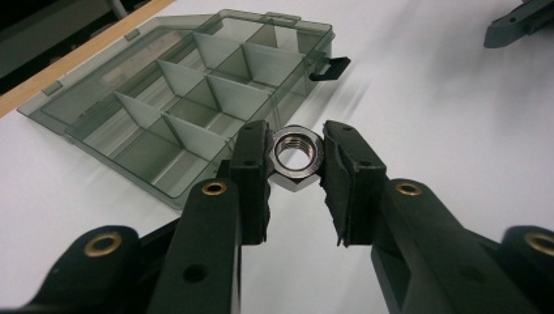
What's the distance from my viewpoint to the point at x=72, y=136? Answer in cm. 20.8 centimeters.
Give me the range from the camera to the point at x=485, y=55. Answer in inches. 10.1 inches.
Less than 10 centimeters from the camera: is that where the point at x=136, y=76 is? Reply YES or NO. NO.
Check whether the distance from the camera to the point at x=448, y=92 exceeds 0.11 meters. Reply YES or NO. YES.
